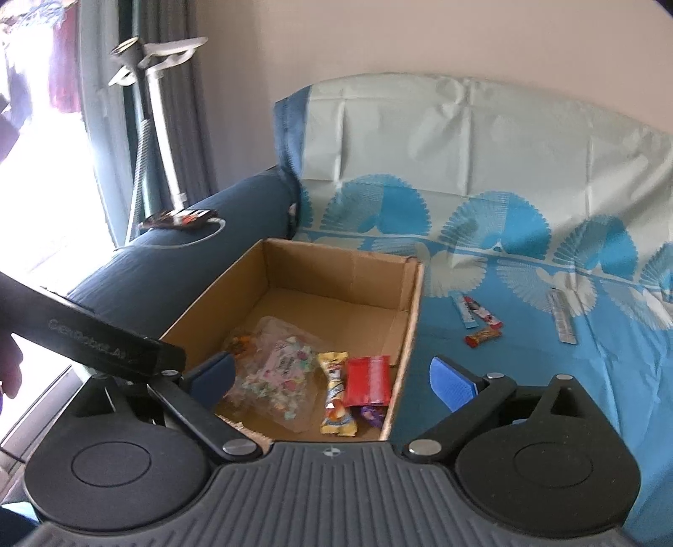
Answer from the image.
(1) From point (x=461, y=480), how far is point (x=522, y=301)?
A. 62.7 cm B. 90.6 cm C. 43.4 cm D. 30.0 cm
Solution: A
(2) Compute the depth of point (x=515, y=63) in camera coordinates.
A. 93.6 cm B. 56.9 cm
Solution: B
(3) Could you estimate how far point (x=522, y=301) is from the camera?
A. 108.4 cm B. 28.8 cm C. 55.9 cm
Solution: C
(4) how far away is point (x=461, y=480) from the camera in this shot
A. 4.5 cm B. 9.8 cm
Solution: A
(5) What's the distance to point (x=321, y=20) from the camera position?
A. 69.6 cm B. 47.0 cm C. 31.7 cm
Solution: A
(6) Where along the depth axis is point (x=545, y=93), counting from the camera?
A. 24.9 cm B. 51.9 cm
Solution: B
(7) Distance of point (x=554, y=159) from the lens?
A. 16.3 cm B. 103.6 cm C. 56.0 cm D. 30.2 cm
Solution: C
